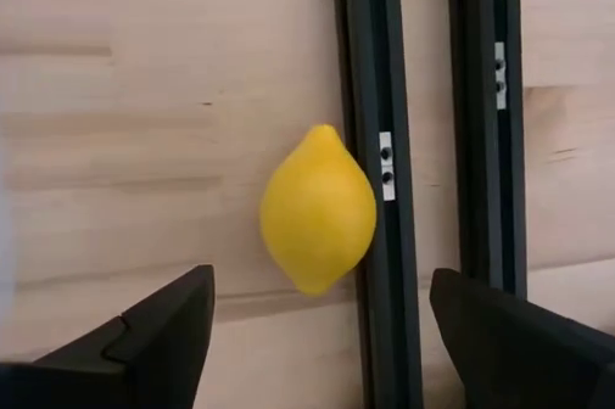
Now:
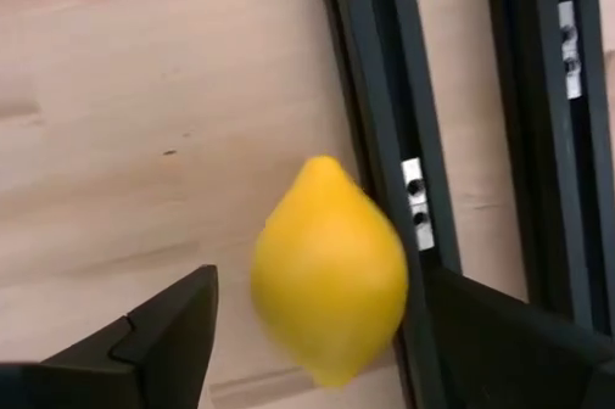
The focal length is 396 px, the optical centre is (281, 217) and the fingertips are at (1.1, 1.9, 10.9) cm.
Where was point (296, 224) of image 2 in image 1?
[299, 173]
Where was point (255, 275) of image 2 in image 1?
[262, 210]
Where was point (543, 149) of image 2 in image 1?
[478, 144]
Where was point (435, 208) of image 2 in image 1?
[398, 175]
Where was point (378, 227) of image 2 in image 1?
[358, 181]
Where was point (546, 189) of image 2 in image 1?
[478, 175]
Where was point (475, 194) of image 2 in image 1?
[429, 175]
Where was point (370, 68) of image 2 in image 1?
[365, 66]
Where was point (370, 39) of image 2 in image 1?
[367, 46]
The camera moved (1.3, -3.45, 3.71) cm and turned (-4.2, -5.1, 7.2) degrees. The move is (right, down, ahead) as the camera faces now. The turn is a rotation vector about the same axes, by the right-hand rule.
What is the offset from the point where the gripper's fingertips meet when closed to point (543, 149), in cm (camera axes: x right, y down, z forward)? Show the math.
Match in image 1: (478, 144)
Lens distortion: small
Corrected for the turn = (478, 144) rotated by (4.2, 5.1, -7.2) degrees = (515, 81)
Disparity in y = 81 − 149 = -68 px
Pixels from centre = 81 − 217 = -136 px
Depth = (focal length × move down − pixels from centre × move ahead) ÷ disparity = (396 × (-3.45) − (-136) × 3.71) ÷ (-68) = (-1366.2 − (-504.56)) ÷ (-68) = -861.64 ÷ (-68) = 12.7 cm
Right of the camera = (x − centre x) × depth ÷ focal length = (543 − 281) × 12.7 ÷ 396 = 8.4 cm
Down from the camera = (y − centre y) × depth ÷ focal length = (149 − 217) × 12.7 ÷ 396 = -2.2 cm
From the fingertips = (right, down, depth) − fingertips = (8.4, -2.2, 12.7) − (1.1, 1.9, 10.9) = (7.3, -4.1, 1.8) cm
Is that point where the fingertips would close? no
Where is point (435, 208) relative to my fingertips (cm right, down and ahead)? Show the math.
Match in image 1: (398, 175)
Lens distortion: small
Corrected for the turn = (398, 175) rotated by (4.2, 5.1, -7.2) degrees = (431, 126)
Disparity in y = 126 − 208 = -82 px
Pixels from centre = 126 − 217 = -91 px
Depth = (focal length × move down − pixels from centre × move ahead) ÷ disparity = (396 × (-3.45) − (-91) × 3.71) ÷ (-82) = (-1366.2 − (-337.61)) ÷ (-82) = -1028.59 ÷ (-82) = 12.5 cm
Right of the camera = (x − centre x) × depth ÷ focal length = (435 − 281) × 12.5 ÷ 396 = 4.9 cm
Down from the camera = (y − centre y) × depth ÷ focal length = (208 − 217) × 12.5 ÷ 396 = -0.3 cm
From the fingertips = (right, down, depth) − fingertips = (4.9, -0.3, 12.5) − (1.1, 1.9, 10.9) = (3.8, -2.2, 1.6) cm
Is that point where the fingertips would close? no
